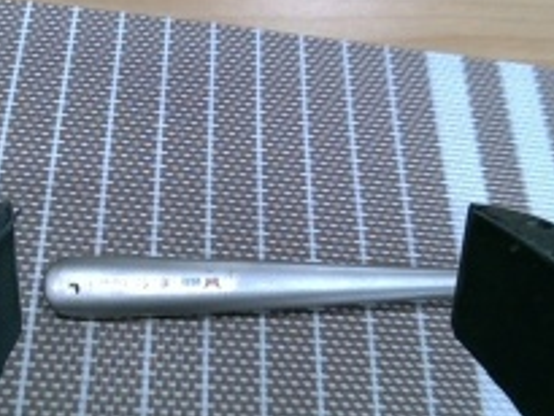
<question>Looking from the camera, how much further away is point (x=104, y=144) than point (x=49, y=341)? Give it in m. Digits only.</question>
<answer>0.022</answer>
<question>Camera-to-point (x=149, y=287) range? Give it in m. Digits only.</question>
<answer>0.127</answer>
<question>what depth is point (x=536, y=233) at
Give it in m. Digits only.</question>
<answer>0.089</answer>
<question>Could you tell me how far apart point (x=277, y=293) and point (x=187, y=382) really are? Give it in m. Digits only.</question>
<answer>0.028</answer>
